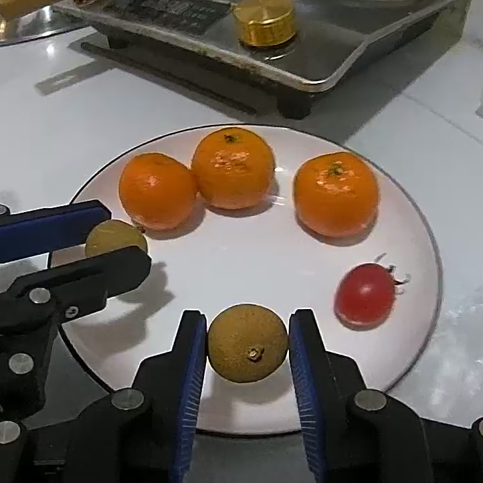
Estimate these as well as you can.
Input: Width of the orange at pixel [231, 166] please.
Output: about 42 mm
Input: Which object has the greater depth, the small yellow-brown round fruit at pixel [246, 336] or the stove?
Output: the stove
Input: Report the depth value at the orange at pixel [231, 166].
Output: about 200 mm
